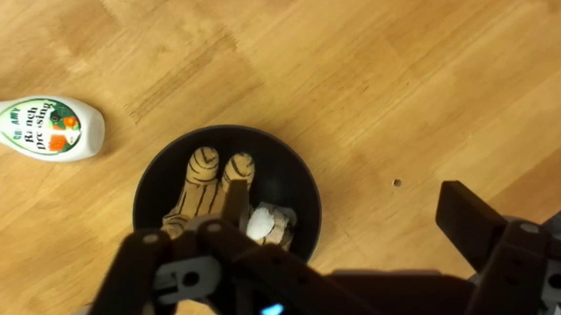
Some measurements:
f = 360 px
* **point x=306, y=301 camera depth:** 7.7 centimetres
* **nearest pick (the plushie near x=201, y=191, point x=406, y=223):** The plushie near x=201, y=191
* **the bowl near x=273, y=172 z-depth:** 35.4 centimetres
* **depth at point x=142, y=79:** 35.8 centimetres
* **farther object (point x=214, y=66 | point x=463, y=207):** Point x=214, y=66
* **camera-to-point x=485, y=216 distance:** 12.8 centimetres
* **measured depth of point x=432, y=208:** 41.1 centimetres
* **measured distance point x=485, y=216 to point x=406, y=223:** 29.8 centimetres
